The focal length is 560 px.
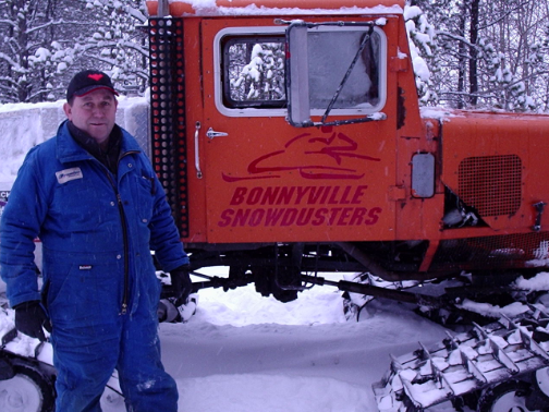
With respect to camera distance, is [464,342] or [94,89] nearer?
[94,89]

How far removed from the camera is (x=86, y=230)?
261 cm

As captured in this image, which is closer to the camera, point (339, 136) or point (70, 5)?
point (339, 136)

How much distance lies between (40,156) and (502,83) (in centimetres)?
1114

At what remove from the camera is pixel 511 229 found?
12.7 feet

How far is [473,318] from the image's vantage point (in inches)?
182

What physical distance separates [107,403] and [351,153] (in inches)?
90.6

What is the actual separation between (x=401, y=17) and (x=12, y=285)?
2699 mm

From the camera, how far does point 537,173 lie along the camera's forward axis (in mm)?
3855

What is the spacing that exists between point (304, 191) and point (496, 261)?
159cm

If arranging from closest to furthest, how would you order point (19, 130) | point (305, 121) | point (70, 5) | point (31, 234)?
1. point (31, 234)
2. point (305, 121)
3. point (19, 130)
4. point (70, 5)

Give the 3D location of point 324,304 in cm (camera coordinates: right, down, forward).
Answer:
(56, 112, 639)

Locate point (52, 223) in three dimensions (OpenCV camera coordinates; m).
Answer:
(-1.06, 0.09, 2.62)

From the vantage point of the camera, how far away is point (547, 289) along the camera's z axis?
4.13 metres

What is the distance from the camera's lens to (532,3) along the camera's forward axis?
60.7 feet

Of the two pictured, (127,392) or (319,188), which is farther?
(319,188)

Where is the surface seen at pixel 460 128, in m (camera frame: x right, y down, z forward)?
(1.20, -0.51, 3.69)

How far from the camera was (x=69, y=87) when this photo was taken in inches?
106

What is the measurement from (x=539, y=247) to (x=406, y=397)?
5.08 ft

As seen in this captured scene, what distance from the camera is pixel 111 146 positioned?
9.28 ft

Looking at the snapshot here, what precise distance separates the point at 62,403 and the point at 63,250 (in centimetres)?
79

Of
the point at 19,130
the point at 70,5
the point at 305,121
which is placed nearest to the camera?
the point at 305,121

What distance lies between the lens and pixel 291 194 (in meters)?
3.58
